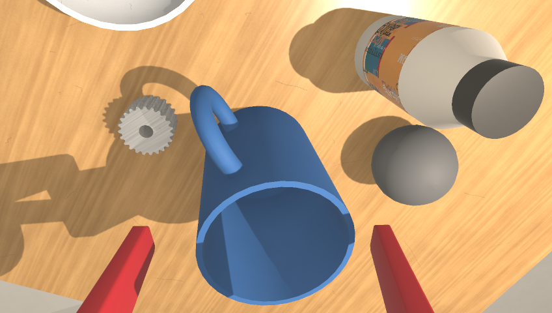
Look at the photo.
the ball located at [414, 165] distance from the gear located at [152, 117] (inches)	6.5
the point at [543, 227] distance from the bottle located at [448, 75] (inches)	11.2
the mug located at [267, 223] distance from the point at [495, 207] (inches)	8.6
the point at [539, 278] distance from the point at [226, 300] (inches)	80.9
the point at [45, 53] distance from the point at [469, 236] (inches)	14.6
the ball located at [414, 165] camera distance (inches)	8.3
